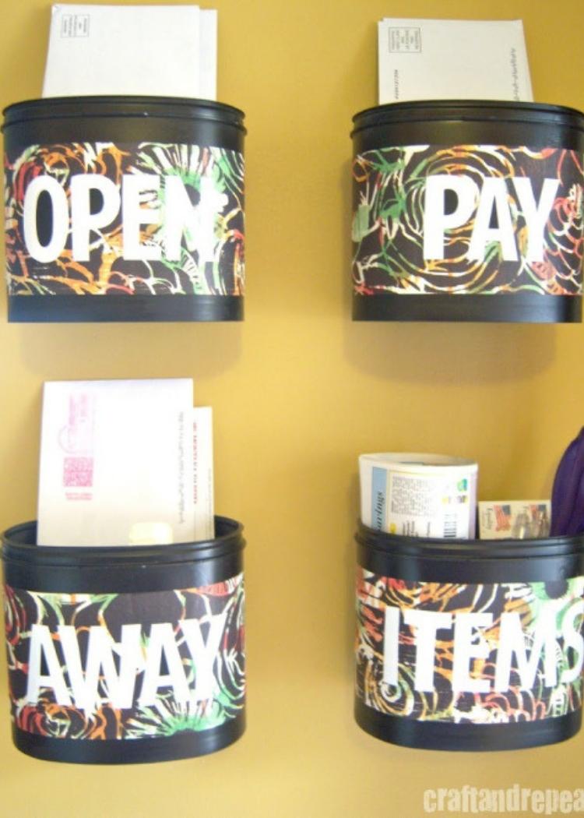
<question>The white envelope at pixel 115,460 — how wide is it in reality (millimeters)? A rough figure will do.</question>
<answer>roughly 120 mm</answer>
<question>Tell me the distance from the camera to the white envelope at pixel 115,460. Measure in millimeters. A rough figure will do.</question>
<answer>roughly 1160 mm</answer>
